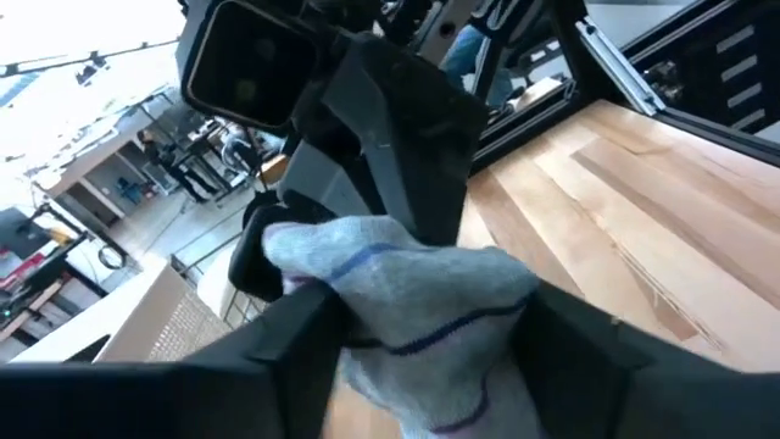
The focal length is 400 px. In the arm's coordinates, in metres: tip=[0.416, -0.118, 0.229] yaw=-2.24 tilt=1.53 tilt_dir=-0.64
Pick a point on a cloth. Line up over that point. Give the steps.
Cloth: at (436, 298)
Where the gripper would land: (429, 291)
Error right in the image ≈ 0.006 m
Error up in the image ≈ -0.024 m
Image right, in the arm's axes = (cos(yaw), sin(yaw)) = (cos(-2.24), sin(-2.24)) = (-0.620, -0.784)
Image up, in the arm's axes = (-sin(yaw), cos(yaw)) = (0.784, -0.620)
Move = error right · image right + error up · image up = 0.006 · (-0.620, -0.784) + (-0.024) · (0.784, -0.620) = (-0.023, 0.010) m
Target = tip + move = (0.416, -0.118) + (-0.023, 0.010) = (0.393, -0.108) m
Distance to move = √((-0.023)² + 0.010²) = 0.025 m
Lined up already (within 0.02 m)? 0.025 ≥ 0.02, so no
